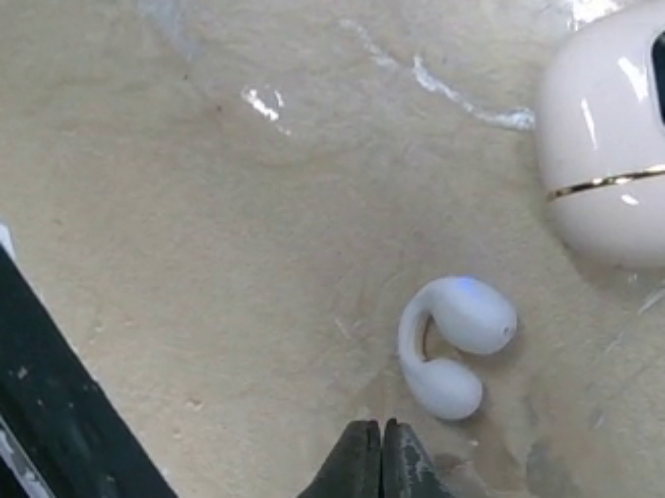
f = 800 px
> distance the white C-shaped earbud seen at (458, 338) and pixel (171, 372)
7.1 cm
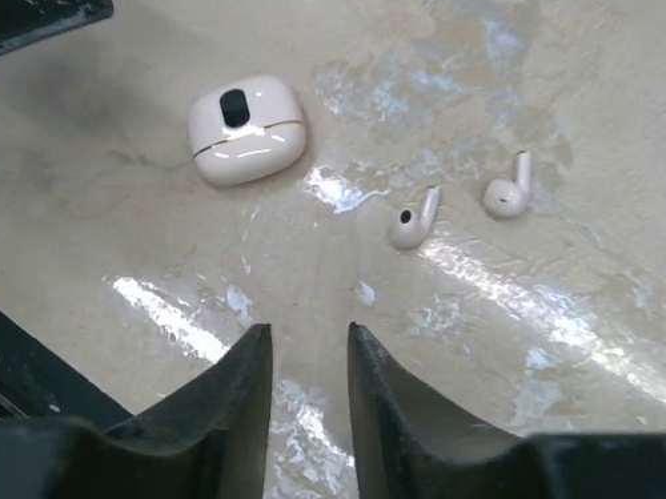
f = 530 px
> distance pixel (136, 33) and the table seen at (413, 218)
17.7 cm
